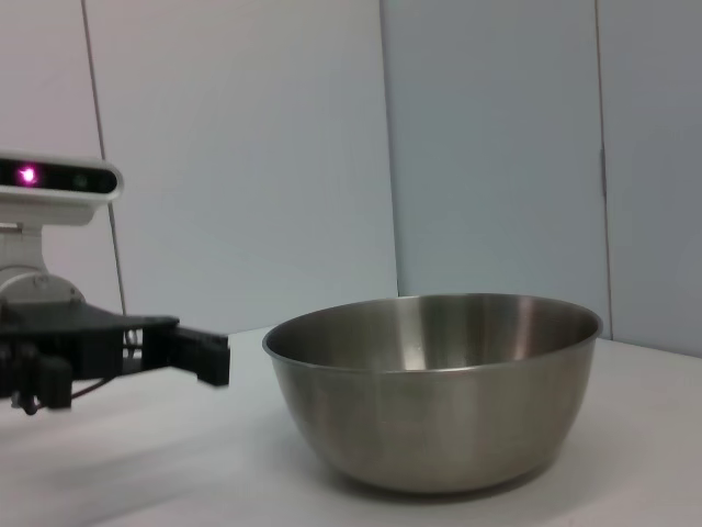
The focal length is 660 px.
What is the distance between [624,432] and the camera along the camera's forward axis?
47.1 centimetres

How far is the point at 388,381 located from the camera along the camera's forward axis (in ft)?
1.152

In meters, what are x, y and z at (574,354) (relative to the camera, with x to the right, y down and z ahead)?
(0.119, 0.049, 0.370)

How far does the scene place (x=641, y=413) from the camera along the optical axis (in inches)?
19.75

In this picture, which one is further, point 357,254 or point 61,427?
point 357,254

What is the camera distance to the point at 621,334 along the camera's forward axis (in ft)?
2.284

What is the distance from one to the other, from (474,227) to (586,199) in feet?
0.605

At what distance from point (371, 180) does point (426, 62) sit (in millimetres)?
186

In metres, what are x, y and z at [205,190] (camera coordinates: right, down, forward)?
(-0.197, -0.096, 0.857)

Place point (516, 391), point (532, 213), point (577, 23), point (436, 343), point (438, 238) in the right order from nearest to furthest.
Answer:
point (516, 391)
point (436, 343)
point (577, 23)
point (532, 213)
point (438, 238)

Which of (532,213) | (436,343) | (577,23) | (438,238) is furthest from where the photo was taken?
(438,238)

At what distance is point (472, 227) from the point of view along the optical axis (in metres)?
0.871

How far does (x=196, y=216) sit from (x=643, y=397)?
56.5cm

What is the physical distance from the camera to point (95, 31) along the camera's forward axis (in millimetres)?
773

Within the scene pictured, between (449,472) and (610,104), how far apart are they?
448mm

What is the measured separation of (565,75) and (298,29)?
377mm

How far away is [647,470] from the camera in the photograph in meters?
0.411

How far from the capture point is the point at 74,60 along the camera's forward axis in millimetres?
764

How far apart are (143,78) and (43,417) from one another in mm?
413

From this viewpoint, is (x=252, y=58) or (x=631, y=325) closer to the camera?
(x=631, y=325)

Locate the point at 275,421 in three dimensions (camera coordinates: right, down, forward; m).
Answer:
(-0.068, 0.129, 0.549)

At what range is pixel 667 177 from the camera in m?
0.624

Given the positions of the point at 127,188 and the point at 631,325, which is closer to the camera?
the point at 631,325
